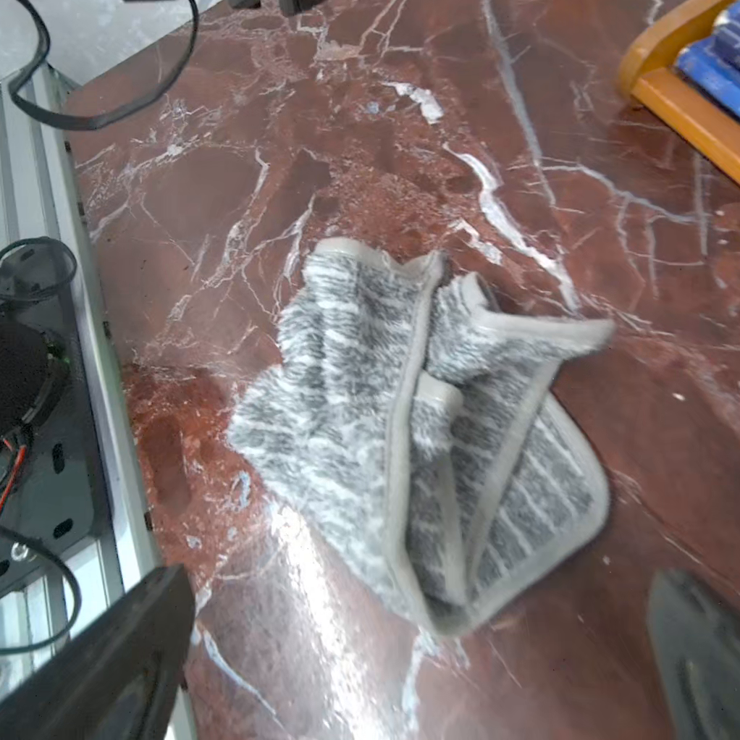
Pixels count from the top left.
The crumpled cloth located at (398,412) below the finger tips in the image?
No

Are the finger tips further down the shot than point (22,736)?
No

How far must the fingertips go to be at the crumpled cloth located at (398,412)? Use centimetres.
Around 9.5 cm

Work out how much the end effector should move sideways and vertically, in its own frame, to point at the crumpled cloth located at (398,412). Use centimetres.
Left 0.9 cm; down 3.0 cm

